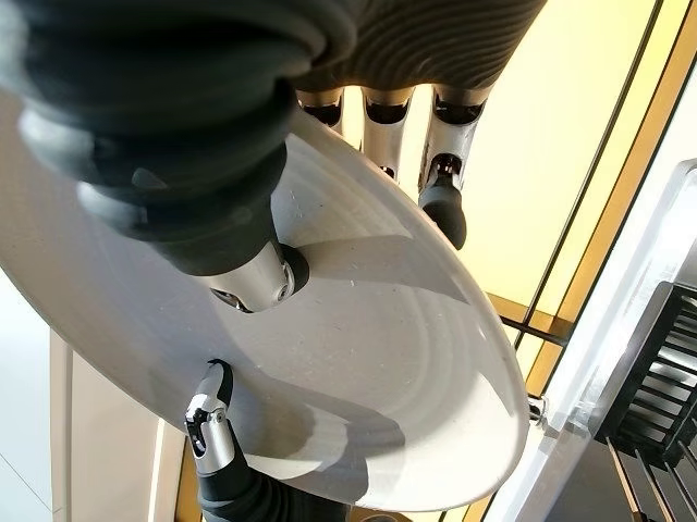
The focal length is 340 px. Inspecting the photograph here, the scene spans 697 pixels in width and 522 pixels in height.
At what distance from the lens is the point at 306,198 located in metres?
0.104

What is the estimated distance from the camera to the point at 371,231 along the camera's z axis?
0.103 meters

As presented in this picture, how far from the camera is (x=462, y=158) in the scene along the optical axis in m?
0.129

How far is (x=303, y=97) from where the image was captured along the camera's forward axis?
113 millimetres

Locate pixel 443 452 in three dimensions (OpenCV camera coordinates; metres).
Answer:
(0.054, 0.084, 0.166)

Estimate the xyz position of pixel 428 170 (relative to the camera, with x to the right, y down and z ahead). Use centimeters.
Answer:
(3.7, -4.2, 13.3)

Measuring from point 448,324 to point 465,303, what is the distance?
0.048 feet

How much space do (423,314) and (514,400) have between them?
0.046m

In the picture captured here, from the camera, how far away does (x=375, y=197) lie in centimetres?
9.0

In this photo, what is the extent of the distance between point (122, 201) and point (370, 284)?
0.082 m

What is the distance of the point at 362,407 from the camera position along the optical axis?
0.601 ft

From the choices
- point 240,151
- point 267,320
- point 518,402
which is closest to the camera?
point 240,151

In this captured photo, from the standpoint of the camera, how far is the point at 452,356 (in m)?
0.127

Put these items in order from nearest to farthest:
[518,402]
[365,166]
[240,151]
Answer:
[240,151] → [365,166] → [518,402]

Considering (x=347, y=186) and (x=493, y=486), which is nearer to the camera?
(x=347, y=186)

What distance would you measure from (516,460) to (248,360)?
0.140 meters

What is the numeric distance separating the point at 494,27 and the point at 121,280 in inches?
7.52

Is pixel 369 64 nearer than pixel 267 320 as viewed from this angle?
Yes

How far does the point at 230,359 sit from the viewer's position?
7.98 inches

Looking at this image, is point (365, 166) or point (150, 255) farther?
point (150, 255)

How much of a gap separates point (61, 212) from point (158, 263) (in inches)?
2.11

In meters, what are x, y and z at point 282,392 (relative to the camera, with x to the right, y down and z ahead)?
(-0.029, 0.068, 0.204)

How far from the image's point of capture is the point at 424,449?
17.1cm
